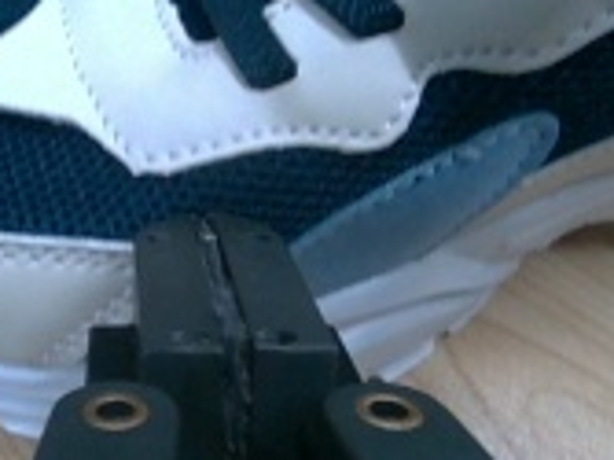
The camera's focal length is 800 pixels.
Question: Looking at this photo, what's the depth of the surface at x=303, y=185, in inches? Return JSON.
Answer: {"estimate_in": 3.9}

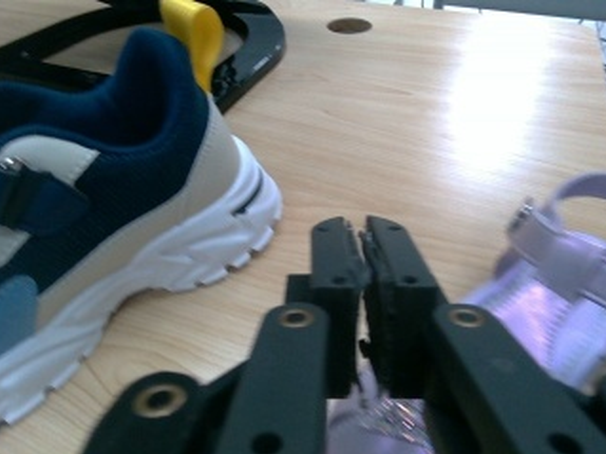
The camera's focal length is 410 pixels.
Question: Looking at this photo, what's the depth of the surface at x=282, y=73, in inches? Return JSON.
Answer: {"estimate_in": 14.8}

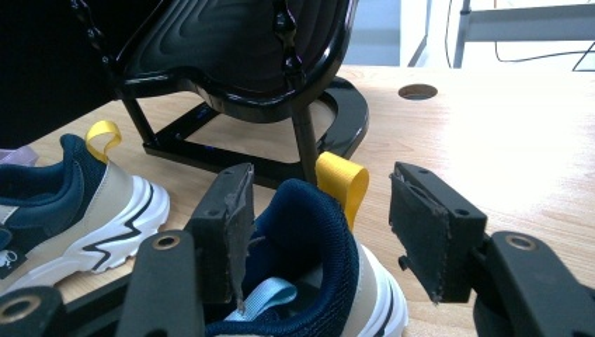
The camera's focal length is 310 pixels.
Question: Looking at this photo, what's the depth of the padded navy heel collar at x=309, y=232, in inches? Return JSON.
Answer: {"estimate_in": 5.4}

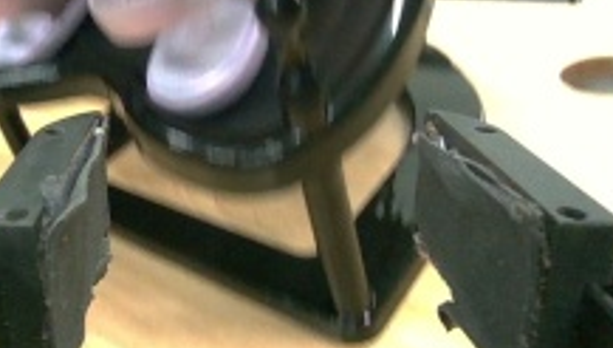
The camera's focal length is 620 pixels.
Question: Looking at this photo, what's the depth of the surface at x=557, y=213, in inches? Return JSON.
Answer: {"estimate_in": 3.0}

